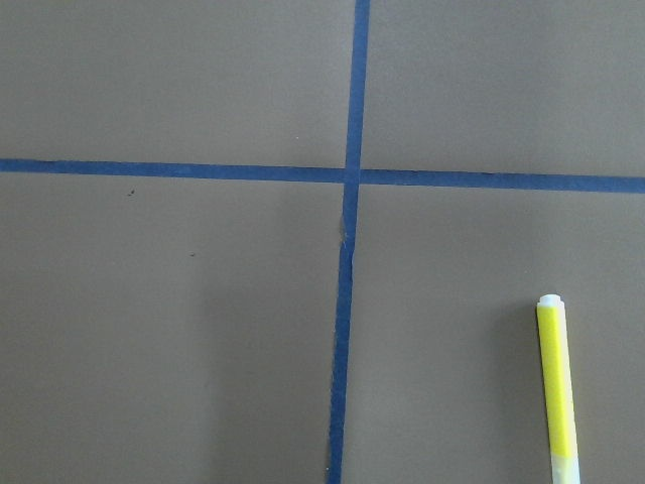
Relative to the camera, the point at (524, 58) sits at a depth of 0.310 metres.
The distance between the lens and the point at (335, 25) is 0.327 metres.
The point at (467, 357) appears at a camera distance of 0.308 metres.
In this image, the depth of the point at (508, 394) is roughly 0.304 metres.
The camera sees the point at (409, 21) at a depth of 0.320 metres.
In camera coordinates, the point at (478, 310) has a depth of 0.308 metres.
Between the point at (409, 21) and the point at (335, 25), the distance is 0.052 metres.
